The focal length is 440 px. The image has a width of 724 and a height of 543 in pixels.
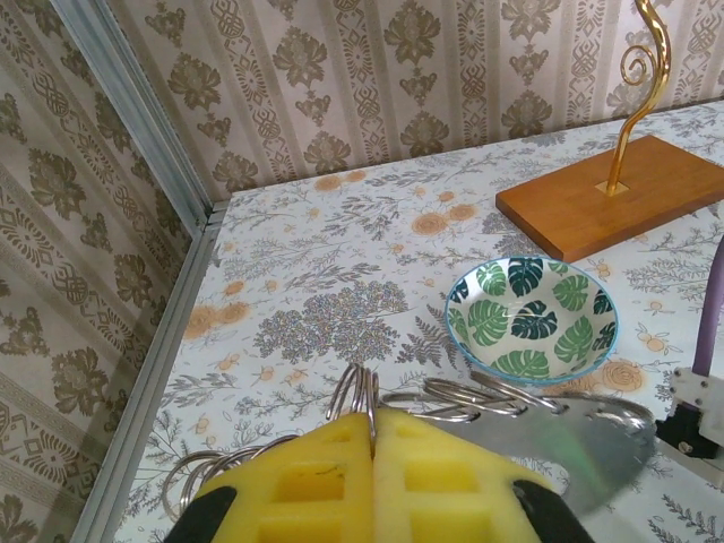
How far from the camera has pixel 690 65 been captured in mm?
564

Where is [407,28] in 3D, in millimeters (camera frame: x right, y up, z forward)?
(51, 294, 529)

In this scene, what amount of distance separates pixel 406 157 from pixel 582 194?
0.26 meters

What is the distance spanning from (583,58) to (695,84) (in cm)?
16.5

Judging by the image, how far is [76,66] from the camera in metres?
0.49

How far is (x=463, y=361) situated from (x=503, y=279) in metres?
0.08

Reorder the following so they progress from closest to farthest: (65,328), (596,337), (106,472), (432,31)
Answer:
(596,337)
(106,472)
(65,328)
(432,31)

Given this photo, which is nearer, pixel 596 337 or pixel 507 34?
pixel 596 337

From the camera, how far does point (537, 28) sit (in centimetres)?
53.1

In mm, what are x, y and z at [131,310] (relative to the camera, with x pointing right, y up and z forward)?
(-275, -45, 515)

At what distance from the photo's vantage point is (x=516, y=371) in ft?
1.14

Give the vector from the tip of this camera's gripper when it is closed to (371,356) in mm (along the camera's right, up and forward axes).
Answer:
(3, -42, 303)

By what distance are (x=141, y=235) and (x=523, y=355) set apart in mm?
474

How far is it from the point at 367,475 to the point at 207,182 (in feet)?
2.20

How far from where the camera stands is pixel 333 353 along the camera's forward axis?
0.41 m

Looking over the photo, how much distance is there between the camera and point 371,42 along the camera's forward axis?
0.54 meters

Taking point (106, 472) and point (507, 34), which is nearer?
point (106, 472)

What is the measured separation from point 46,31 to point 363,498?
1.925ft

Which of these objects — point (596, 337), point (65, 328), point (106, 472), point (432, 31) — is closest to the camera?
point (596, 337)

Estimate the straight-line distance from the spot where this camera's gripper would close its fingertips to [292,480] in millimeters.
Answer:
27

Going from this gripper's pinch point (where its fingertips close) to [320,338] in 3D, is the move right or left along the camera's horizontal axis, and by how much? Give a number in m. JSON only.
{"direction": "left", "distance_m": 0.045}

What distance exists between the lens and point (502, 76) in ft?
1.87

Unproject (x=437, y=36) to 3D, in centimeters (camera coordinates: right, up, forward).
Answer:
(8.7, 28.8, 53.6)

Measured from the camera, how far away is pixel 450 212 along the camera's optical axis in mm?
524

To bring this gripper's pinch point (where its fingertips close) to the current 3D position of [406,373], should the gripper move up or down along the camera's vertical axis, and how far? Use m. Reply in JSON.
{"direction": "down", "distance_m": 0.053}

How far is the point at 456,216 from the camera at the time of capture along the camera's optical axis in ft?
1.69

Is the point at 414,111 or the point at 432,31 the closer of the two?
the point at 432,31
